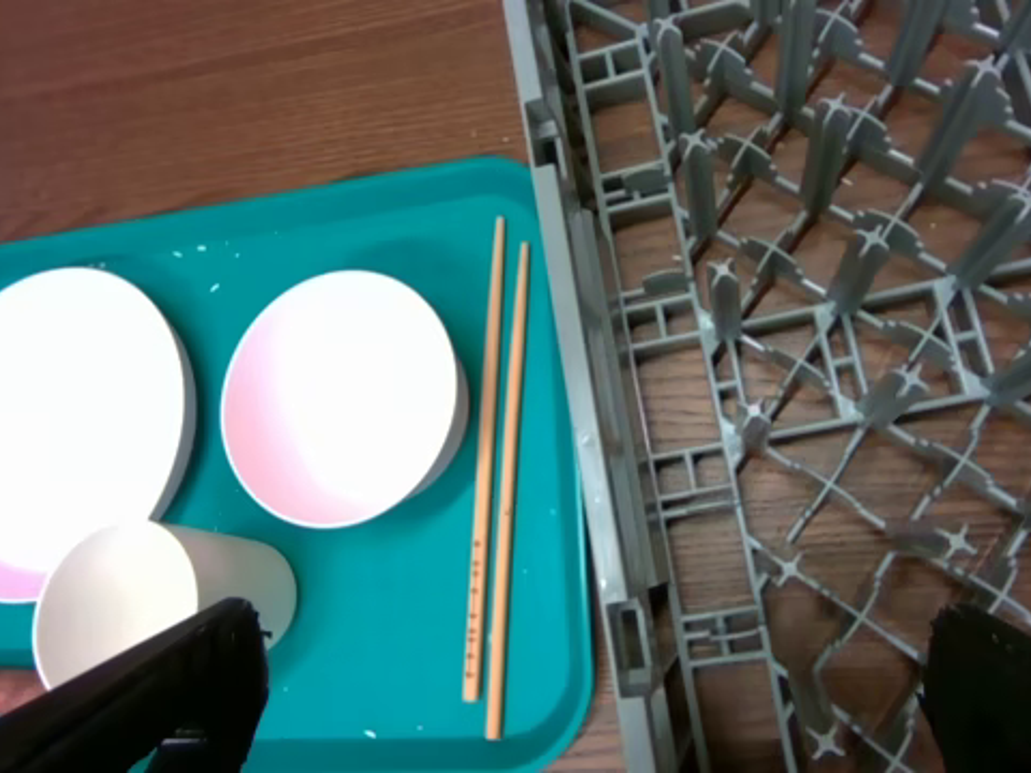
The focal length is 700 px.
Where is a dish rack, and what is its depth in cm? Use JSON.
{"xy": [911, 211], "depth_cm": 32.9}
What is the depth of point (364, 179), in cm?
40.2
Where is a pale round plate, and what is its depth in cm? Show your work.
Location: (344, 389)
Edges: (229, 454), (450, 344)
Apparent size = √((450 - 229)² + (454 - 344)²) = 247 px
True size ≈ 11.7 cm
Depth = focal length × true size / apparent size = 700 × 11.7 / 247 = 33.2 cm
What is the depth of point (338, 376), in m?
0.360
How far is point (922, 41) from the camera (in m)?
0.305
